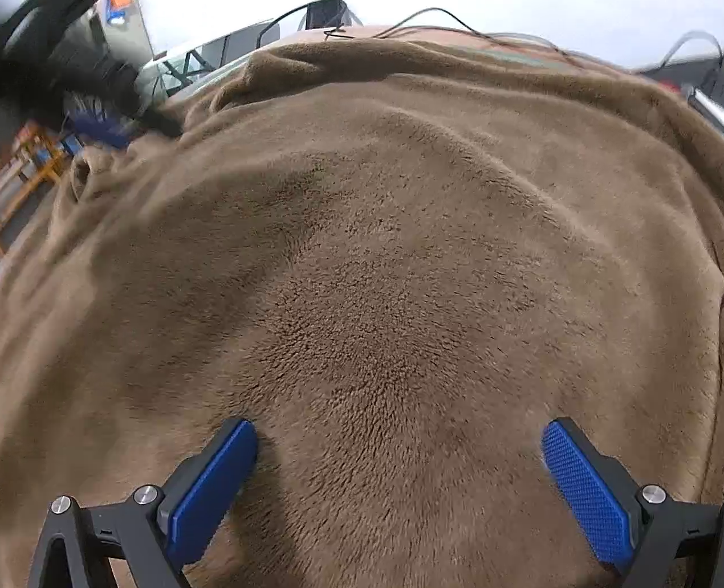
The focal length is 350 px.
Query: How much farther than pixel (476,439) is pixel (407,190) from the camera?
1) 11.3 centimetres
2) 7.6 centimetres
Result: 2
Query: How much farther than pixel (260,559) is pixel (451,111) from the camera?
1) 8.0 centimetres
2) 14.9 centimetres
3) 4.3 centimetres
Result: 2
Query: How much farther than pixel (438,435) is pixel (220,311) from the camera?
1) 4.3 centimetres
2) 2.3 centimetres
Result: 1
